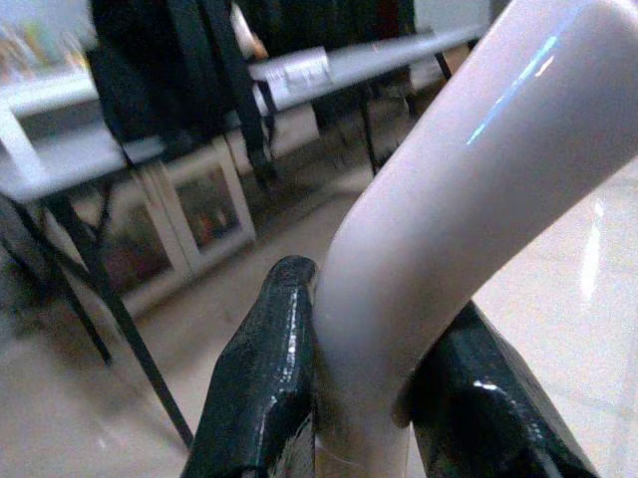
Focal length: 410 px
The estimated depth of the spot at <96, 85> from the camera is 27.0 inches.
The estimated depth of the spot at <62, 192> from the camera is 23.2 inches.
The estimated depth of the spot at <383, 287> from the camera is 2.4 inches.
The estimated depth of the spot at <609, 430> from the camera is 29.9 inches.
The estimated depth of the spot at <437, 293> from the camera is 2.3 inches.
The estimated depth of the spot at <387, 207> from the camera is 2.4 inches.
